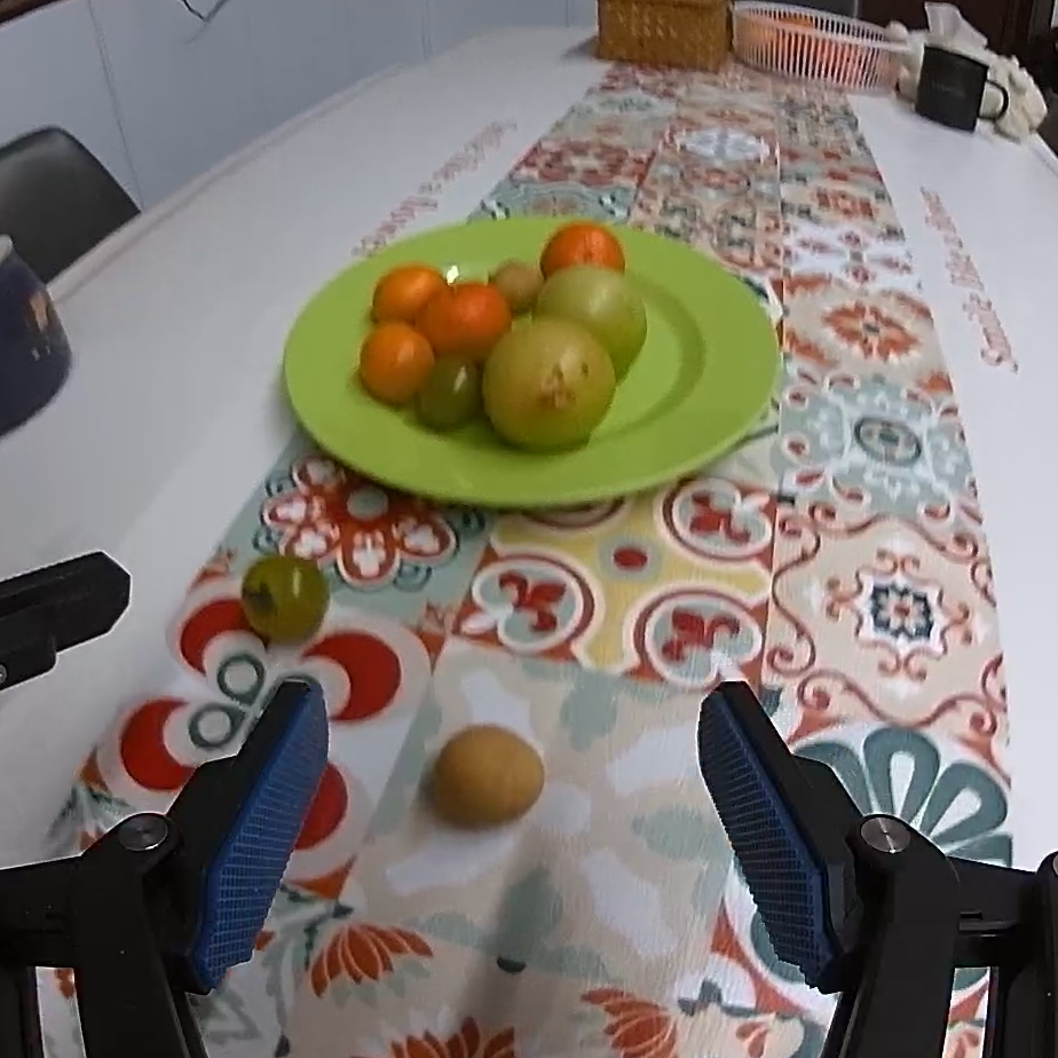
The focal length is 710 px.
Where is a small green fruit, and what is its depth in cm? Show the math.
Location: (286, 599)
Edges: (285, 554), (285, 646)
Span in pixels = 646 - 554 = 92 px
Physical span: about 2.9 cm
Depth = focal length * physical span / span in pixels = 710 * 2.9 / 92 = 22.4 cm
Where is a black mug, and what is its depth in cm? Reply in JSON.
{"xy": [956, 86], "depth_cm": 59.9}
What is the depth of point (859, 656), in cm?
20.7
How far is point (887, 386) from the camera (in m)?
0.30
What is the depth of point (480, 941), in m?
0.16
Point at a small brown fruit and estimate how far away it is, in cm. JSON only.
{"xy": [489, 776], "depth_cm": 17.0}
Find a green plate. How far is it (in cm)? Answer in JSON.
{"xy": [710, 378], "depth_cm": 28.3}
